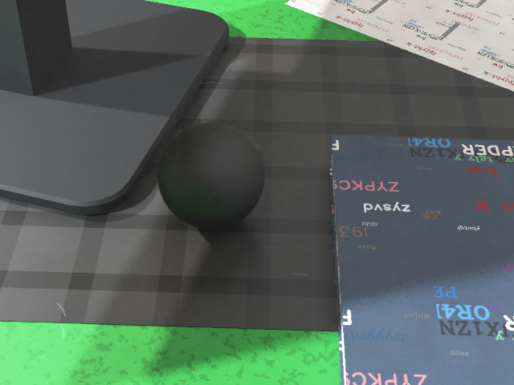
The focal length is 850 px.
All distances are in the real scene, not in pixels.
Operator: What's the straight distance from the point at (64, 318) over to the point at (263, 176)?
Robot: About 12.4cm
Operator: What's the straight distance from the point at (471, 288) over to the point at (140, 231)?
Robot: About 17.5cm
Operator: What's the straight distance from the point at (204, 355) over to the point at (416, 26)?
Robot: About 33.4cm
